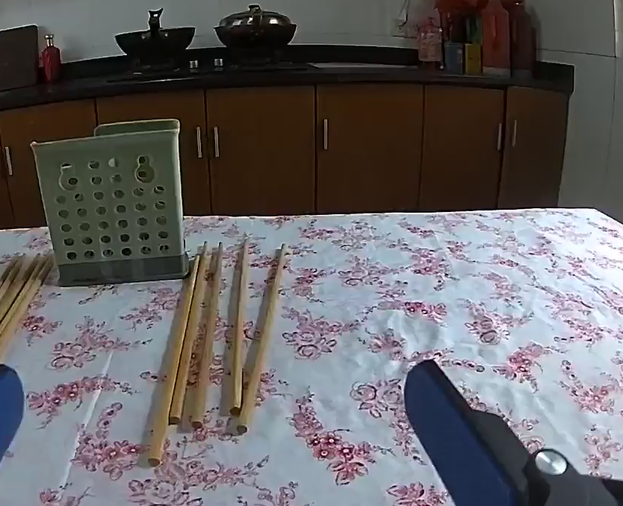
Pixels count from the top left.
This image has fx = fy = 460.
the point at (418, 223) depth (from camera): 59.3 centimeters
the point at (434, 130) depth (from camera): 166.8 centimeters
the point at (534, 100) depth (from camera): 170.5 centimeters
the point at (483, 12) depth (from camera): 175.5 centimeters
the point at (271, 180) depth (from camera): 162.0 centimeters
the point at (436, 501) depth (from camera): 21.4 centimeters
